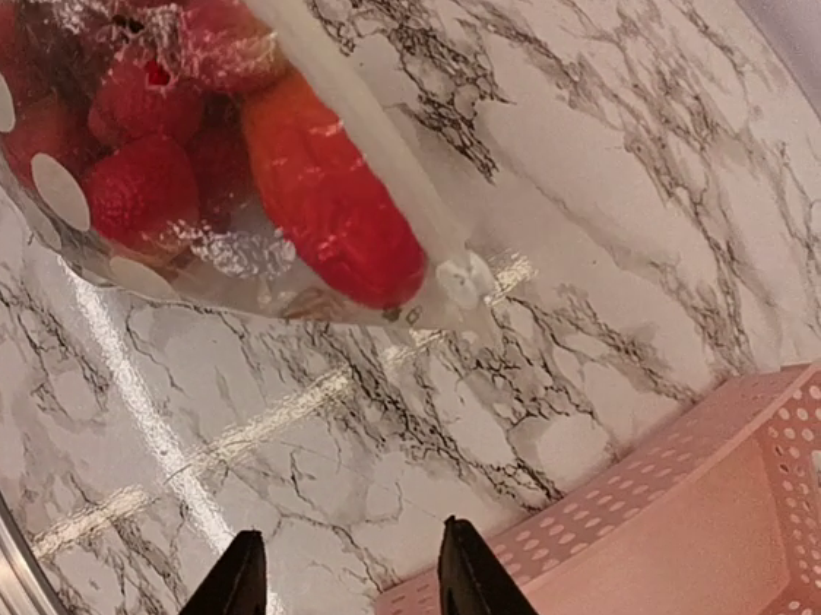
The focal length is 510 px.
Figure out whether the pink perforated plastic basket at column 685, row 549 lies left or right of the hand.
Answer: Right.
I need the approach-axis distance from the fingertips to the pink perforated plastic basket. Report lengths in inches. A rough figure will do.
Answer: 3 in.
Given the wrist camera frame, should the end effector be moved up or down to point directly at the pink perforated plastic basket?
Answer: Down.
